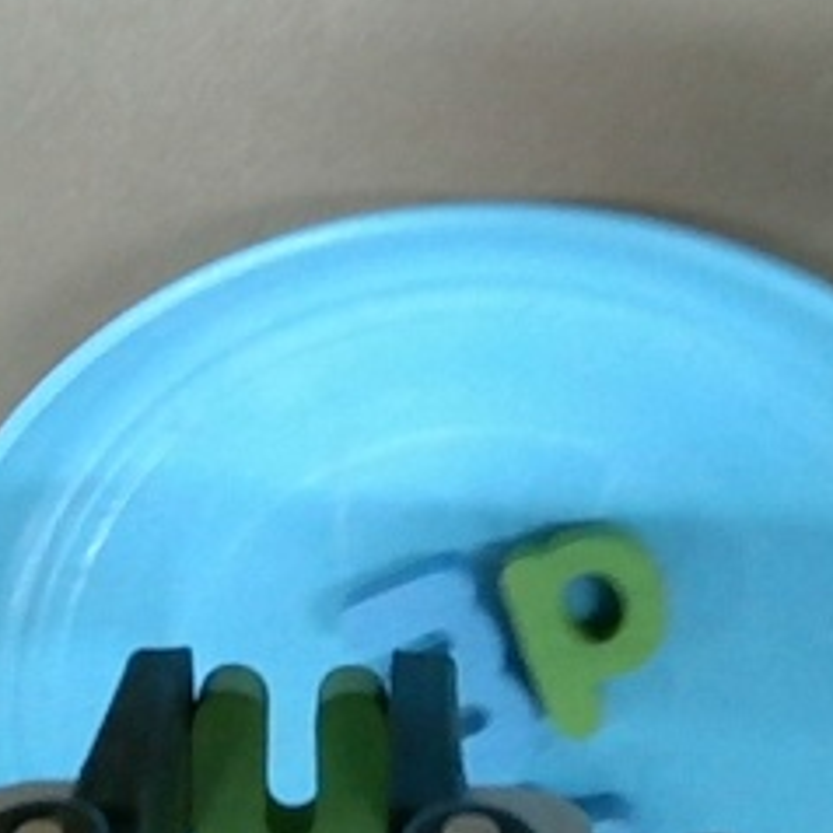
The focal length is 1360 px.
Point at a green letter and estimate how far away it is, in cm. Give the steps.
Position in the image: (582, 593)
Edges: (524, 653), (665, 600)
Size in pixels = sqrt((665 - 524)^2 + (653 - 600)^2) = 151 px
True size: about 2.4 cm
Depth = focal length * true size / size in pixels = 1360 * 2.4 / 151 = 21.6 cm
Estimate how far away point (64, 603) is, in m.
0.230
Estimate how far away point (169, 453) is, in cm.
22.4
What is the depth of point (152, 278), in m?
0.231
